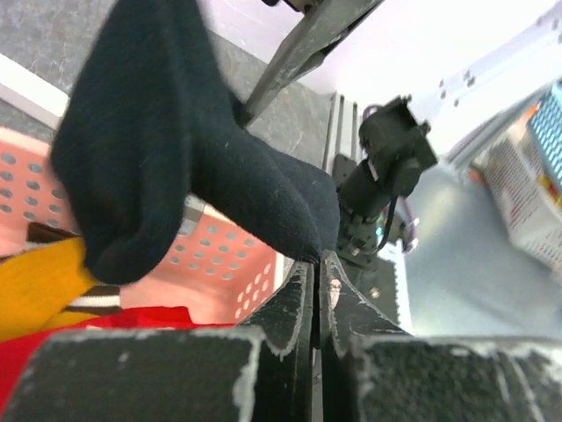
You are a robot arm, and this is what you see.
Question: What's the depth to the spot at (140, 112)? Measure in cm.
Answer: 15.8 cm

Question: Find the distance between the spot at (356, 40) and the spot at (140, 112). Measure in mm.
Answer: 594 mm

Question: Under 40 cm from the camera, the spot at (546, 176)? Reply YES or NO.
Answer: NO

